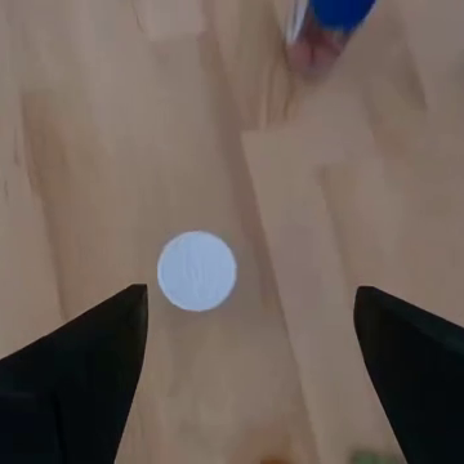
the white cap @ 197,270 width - 3.7cm
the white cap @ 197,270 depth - 19.9cm
